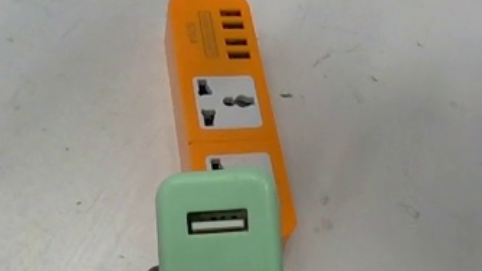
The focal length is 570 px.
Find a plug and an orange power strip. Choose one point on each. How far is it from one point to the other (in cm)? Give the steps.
Plug: pixel (222, 270), depth ≈ 11.6 cm
Orange power strip: pixel (222, 100), depth ≈ 30.5 cm
Difference across the image ≈ 7.5 cm
Depth difference = 30.5 − 11.6 = 18.9 cm
Distance = √(difference across the image² + depth difference²) = √(7.5² + 18.9²) = 20.3 cm
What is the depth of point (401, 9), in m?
0.406
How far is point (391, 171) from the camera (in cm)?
34.4
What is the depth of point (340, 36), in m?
0.383
